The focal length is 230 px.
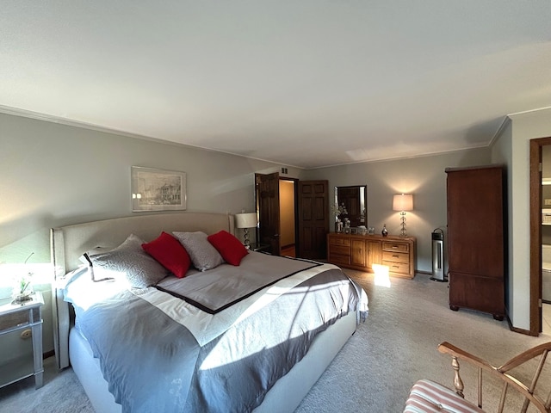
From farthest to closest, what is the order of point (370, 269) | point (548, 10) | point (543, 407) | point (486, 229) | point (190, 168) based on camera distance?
point (370, 269)
point (190, 168)
point (486, 229)
point (548, 10)
point (543, 407)

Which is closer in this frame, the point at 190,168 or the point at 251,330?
the point at 251,330

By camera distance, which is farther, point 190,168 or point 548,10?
point 190,168

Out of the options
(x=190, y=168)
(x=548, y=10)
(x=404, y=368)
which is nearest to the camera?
(x=548, y=10)

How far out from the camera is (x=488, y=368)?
1092mm

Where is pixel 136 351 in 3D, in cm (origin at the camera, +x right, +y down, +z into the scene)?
(-75, 78, 125)

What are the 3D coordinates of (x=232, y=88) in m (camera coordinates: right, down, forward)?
(-0.34, -0.93, 1.82)

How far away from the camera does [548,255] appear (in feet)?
11.2

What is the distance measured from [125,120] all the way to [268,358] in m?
2.63

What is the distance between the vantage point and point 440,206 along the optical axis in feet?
14.4

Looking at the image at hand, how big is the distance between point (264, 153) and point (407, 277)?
3498 mm

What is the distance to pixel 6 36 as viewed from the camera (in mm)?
1214

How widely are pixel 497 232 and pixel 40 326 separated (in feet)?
15.6

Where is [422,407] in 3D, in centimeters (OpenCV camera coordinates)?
(71, 98, 113)

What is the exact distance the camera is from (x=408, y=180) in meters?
4.70

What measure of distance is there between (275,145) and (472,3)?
2783 mm

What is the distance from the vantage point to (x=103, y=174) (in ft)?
8.87

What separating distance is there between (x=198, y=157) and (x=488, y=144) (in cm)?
474

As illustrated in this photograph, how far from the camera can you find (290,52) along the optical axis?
1.41 metres

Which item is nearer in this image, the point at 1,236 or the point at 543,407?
the point at 543,407

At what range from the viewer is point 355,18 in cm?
115

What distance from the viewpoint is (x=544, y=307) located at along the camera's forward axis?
10.1ft

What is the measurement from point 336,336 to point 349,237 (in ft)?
9.89
